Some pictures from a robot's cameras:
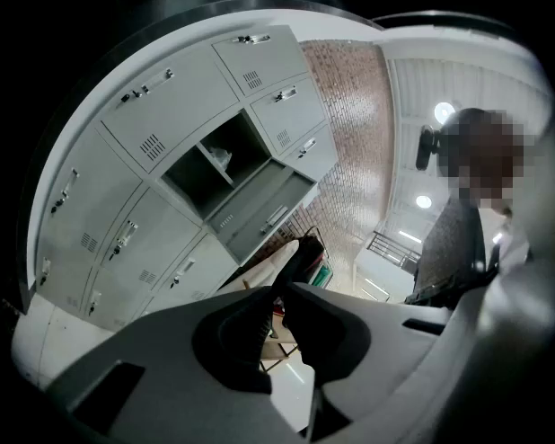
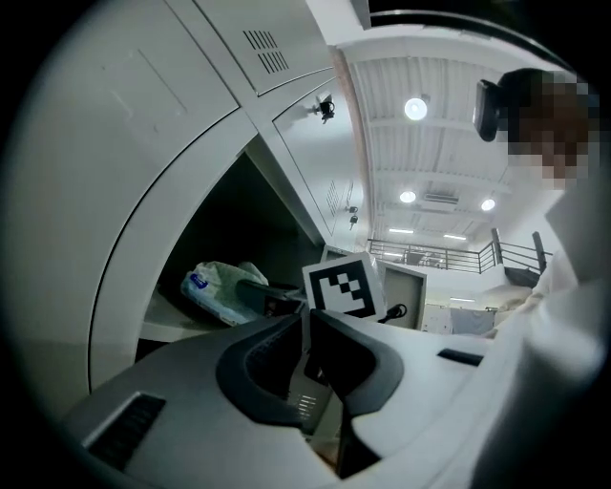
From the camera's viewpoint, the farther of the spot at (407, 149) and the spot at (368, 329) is the spot at (407, 149).
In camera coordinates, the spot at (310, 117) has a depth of 200 mm.
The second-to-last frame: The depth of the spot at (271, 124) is 525 mm.
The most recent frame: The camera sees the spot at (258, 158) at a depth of 145 mm.
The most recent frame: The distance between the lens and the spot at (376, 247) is 4783 mm.
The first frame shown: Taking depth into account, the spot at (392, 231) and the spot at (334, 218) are 4309 mm apart.
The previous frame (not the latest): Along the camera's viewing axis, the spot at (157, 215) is 409 mm out.
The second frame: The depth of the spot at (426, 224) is 4327 mm.
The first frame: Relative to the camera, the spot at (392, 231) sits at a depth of 4378 mm.
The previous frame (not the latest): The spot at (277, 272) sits 1165 mm from the camera.
